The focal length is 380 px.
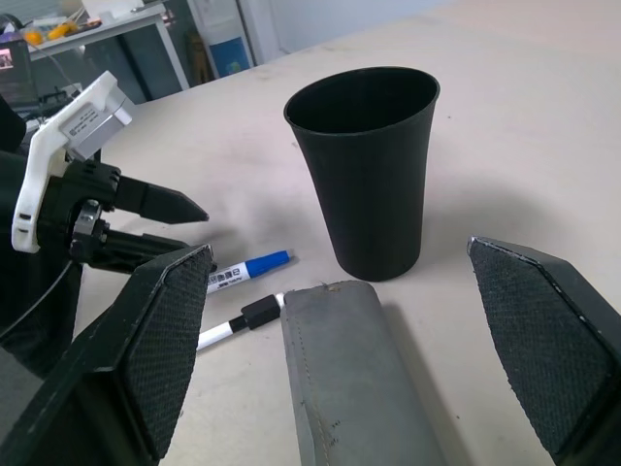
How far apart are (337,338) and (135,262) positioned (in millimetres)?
146

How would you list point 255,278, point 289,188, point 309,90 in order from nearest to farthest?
1. point 309,90
2. point 255,278
3. point 289,188

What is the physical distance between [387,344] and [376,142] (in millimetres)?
95

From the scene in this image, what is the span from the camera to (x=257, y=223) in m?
0.332

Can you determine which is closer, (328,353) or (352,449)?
(352,449)

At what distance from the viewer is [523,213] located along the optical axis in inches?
10.56

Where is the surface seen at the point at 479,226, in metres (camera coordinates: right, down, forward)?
(0.122, -0.004, 0.267)

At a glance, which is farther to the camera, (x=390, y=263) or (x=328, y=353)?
(x=390, y=263)

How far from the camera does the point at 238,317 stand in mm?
245

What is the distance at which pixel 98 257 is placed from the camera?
237mm

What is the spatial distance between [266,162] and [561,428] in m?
0.370

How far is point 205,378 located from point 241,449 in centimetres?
5.1

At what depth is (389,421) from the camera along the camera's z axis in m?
0.151

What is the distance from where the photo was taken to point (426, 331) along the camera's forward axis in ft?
0.703

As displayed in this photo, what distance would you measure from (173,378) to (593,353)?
0.242ft

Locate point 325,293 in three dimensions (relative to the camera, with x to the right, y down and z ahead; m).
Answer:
(0.011, 0.033, 0.207)

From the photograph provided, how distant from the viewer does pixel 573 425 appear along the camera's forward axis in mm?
64

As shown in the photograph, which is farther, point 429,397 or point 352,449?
point 429,397

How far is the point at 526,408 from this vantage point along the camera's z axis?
0.077 metres

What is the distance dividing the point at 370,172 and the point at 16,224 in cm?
19.9

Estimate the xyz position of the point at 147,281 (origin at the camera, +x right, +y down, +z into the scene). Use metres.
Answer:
(-0.031, 0.009, 0.074)

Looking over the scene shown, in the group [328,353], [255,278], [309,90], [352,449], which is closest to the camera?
[352,449]

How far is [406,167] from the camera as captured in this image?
0.197m
